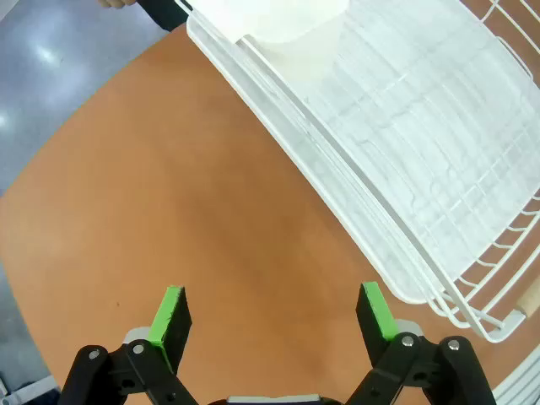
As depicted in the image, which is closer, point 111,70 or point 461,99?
point 461,99

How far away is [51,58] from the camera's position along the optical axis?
4.236 feet

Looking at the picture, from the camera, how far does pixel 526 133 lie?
268 mm

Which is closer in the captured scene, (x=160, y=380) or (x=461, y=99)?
(x=160, y=380)

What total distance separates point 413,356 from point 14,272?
495 millimetres

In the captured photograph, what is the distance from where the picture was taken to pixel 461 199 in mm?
272

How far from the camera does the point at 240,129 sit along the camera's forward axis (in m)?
0.310

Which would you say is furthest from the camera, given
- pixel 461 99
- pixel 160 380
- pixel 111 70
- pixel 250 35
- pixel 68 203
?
pixel 111 70

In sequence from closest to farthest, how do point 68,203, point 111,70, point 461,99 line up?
point 461,99 → point 68,203 → point 111,70

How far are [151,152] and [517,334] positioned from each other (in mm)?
474

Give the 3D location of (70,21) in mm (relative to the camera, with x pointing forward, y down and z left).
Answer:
(1307, -1111, 1187)

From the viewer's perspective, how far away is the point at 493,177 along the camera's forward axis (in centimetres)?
27.0

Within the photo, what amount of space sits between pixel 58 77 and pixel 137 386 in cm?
176.5

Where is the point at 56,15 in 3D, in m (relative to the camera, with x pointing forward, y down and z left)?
(1.347, -1.244, 1.382)

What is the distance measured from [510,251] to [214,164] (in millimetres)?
319

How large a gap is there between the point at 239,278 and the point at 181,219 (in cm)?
8.4

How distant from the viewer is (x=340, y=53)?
30.2cm

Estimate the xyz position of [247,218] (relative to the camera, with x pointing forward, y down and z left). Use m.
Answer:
(0.300, 0.011, 0.021)

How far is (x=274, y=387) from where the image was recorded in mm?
279

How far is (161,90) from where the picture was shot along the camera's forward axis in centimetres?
32.7

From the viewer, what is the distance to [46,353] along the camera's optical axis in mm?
315

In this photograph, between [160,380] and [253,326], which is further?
[253,326]

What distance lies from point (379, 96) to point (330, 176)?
104mm
